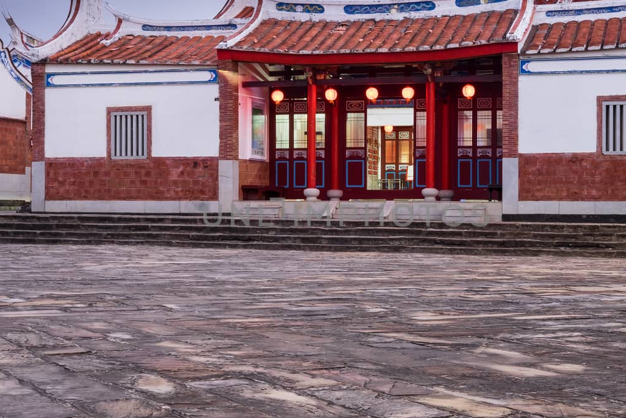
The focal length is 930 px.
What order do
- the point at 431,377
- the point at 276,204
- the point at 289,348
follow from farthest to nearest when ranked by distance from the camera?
the point at 276,204 > the point at 289,348 > the point at 431,377

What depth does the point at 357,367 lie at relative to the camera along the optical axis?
457 cm

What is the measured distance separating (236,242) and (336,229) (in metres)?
1.80

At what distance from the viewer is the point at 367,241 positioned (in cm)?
1596

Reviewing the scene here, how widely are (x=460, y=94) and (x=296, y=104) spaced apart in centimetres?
369

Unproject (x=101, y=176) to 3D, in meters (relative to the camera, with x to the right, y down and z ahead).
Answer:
(-4.56, -0.70, 20.20)

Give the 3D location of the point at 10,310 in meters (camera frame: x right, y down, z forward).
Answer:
(-2.20, 0.74, 6.84)

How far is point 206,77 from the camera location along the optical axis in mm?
19611

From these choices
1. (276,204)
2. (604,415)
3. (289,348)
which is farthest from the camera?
(276,204)

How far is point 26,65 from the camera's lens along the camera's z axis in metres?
30.3

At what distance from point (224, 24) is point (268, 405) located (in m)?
18.4

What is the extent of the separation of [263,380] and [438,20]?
16.6m

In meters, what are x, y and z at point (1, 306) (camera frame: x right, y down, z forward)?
(-2.34, 0.73, 7.08)

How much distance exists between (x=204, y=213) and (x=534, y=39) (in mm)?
7411

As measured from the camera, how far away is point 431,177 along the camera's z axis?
18885 millimetres

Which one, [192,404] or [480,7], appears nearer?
[192,404]

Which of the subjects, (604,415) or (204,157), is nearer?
(604,415)

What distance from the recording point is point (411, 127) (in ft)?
69.1

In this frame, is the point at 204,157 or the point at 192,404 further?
the point at 204,157

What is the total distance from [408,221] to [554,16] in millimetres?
5511

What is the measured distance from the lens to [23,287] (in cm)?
869

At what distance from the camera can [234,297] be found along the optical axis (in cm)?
790

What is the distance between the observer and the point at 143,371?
4.44 meters
